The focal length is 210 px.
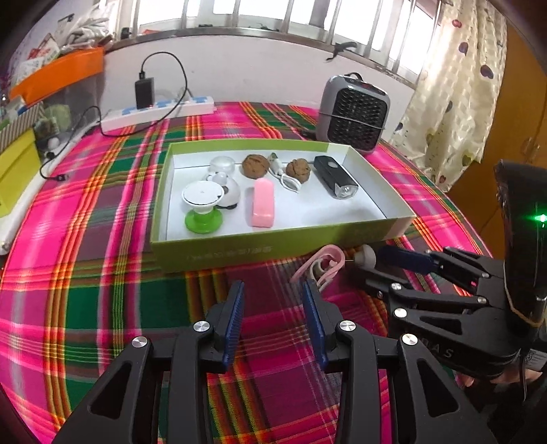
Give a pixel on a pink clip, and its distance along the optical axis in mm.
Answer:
(321, 265), 157 mm

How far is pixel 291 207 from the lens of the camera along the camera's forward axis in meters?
0.209

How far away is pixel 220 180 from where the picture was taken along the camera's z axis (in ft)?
0.601

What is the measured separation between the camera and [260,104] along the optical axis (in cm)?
47.6

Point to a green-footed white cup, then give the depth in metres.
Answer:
(202,205), 0.145 metres

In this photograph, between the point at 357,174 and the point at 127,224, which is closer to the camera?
the point at 127,224

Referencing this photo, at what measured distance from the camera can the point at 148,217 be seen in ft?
0.561

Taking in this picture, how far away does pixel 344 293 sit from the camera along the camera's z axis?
15.5 centimetres

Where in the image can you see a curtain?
[451, 85]

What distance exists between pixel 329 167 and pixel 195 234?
0.170 meters

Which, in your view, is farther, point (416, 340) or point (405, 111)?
point (405, 111)

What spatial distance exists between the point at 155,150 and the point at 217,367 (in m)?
0.291

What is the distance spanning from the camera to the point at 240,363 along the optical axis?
0.360 ft

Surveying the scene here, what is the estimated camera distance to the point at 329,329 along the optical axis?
0.077 m

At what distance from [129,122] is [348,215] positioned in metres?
0.435

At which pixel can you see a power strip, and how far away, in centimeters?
(157,111), 32.4 centimeters

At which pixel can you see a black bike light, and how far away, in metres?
(335,176), 0.228 metres

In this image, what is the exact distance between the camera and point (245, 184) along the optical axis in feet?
0.728

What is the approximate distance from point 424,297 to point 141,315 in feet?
0.591

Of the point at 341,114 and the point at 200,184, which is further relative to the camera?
the point at 341,114

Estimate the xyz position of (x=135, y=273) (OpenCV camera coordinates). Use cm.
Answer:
(-10.5, 3.1, 13.4)

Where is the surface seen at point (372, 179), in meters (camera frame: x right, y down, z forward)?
(0.125, -0.067, 0.240)

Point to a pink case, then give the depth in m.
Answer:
(263,202), 0.173 m
